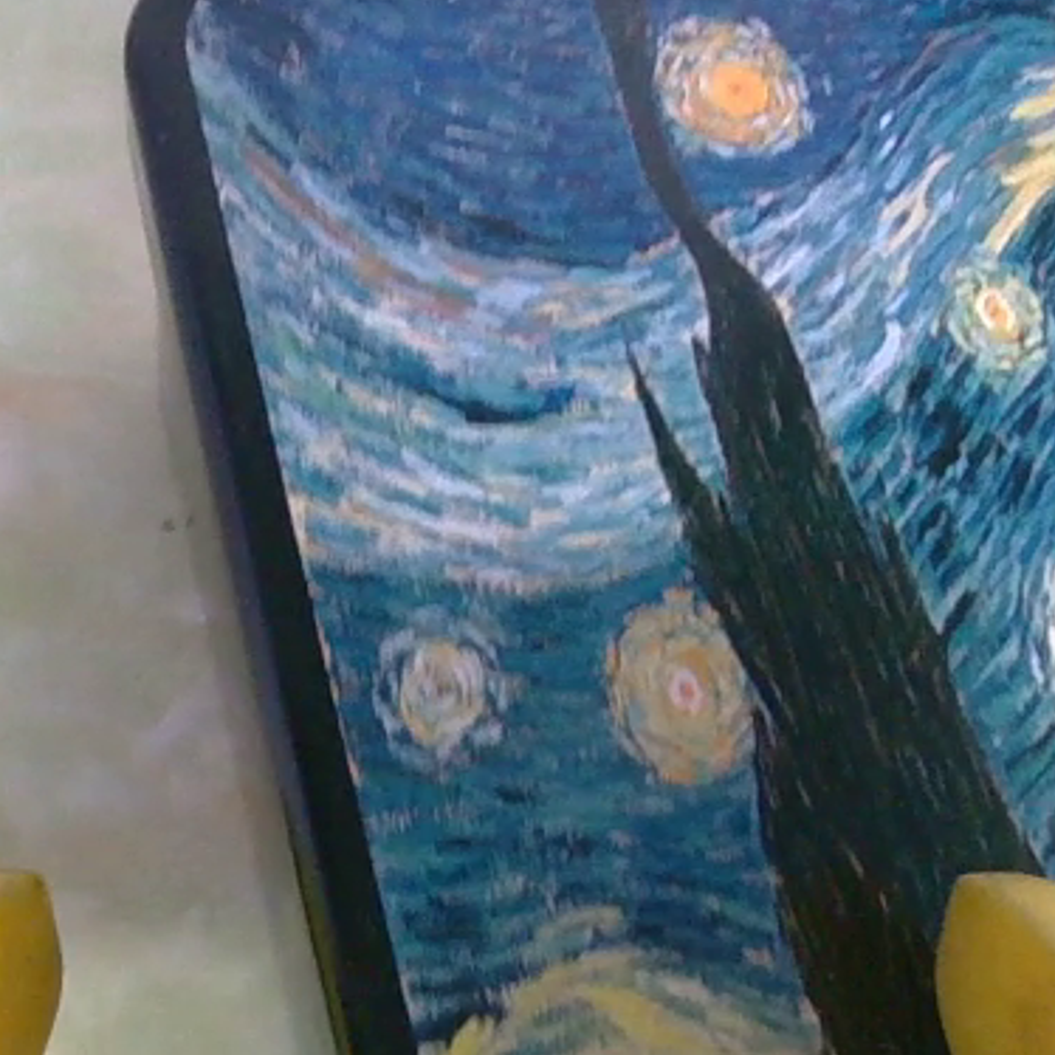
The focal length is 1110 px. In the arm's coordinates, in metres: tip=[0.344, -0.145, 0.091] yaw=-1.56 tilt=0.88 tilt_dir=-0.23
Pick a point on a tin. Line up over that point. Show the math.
Tin: pixel (511, 401)
Spot straight below the gripper: (495, 859)
Error right in the image ≈ -0.002 m
Error up in the image ≈ 0.038 m
Image right, in the arm's axes = (cos(yaw), sin(yaw)) = (cos(-1.56), sin(-1.56)) = (0.011, -1.000)
Image up, in the arm's axes = (-sin(yaw), cos(yaw)) = (1.000, 0.011)
Move = error right × image right + error up × image up = -0.002 × (0.011, -1.000) + 0.038 × (1.000, 0.011) = (0.038, 0.002) m
Target = tip + move = (0.344, -0.145) + (0.038, 0.002) = (0.382, -0.143) m
Distance to move = √(0.038² + 0.002²) = 0.038 m
Lined up already (within 0.02 m)? 0.038 ≥ 0.02, so no
